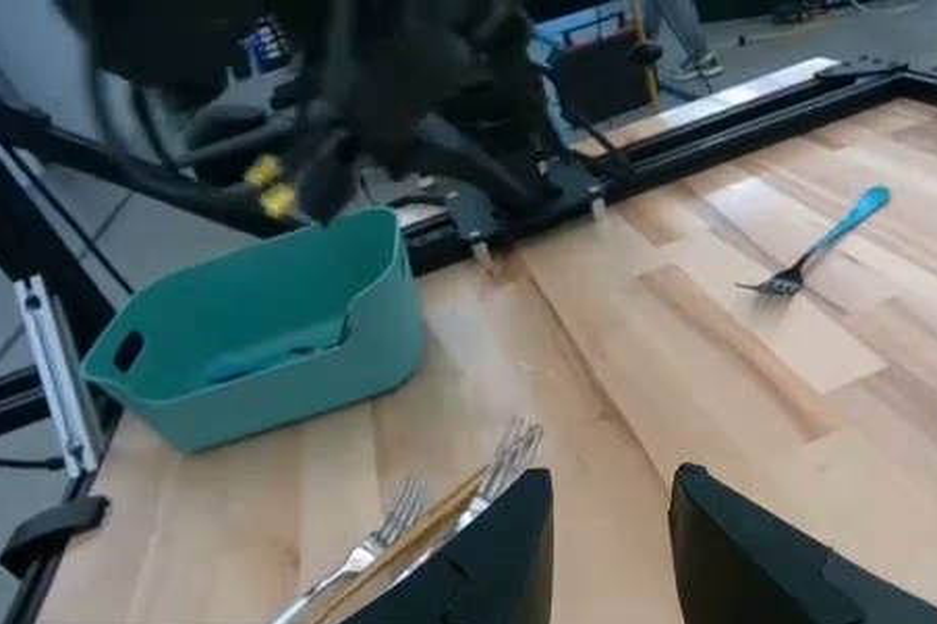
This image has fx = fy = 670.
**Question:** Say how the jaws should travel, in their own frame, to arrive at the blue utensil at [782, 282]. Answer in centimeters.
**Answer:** Right by 13.2 cm, down by 3.7 cm, forward by 32.3 cm

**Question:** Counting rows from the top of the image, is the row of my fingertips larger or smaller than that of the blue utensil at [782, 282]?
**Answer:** Larger

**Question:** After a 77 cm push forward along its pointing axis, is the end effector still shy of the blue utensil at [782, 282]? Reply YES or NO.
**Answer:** NO

